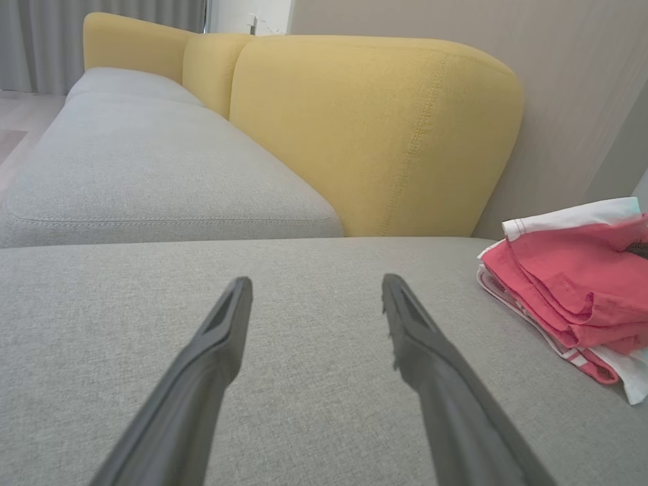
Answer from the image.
Input: Find the distance between the garment at (590, 284) and the camera. Give it in cm. Use a full sentence.
Output: The distance from the camera to the garment at (590, 284) comes out to 30.5 cm.
Input: Judging from the image, how far is the garment at (590, 284) from the yellow backrest at (375, 127), in cm? Use a full sentence.
Output: The 3D distance between the garment at (590, 284) and the yellow backrest at (375, 127) comes to 45.5 cm.
Input: Say the depth of the yellow backrest at (375, 127). Give it in cm. Use a full sentence.
Output: Seen from the camera, the yellow backrest at (375, 127) lies at a depth of 64.7 cm.
